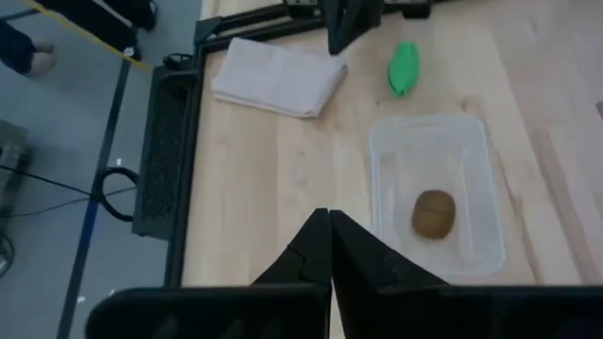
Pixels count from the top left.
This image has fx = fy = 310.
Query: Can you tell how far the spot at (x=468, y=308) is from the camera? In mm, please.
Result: 35 mm
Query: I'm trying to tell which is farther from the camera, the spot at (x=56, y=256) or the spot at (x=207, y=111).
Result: the spot at (x=56, y=256)
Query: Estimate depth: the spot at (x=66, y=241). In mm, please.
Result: 1684 mm
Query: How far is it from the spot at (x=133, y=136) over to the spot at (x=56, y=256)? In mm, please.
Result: 771 mm
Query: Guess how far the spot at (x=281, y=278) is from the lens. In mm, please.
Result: 61 mm
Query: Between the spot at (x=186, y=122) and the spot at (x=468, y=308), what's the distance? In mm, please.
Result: 600 mm
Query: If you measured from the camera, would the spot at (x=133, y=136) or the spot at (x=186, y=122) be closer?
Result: the spot at (x=186, y=122)
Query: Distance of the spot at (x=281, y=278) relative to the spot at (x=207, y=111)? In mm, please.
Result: 584 mm
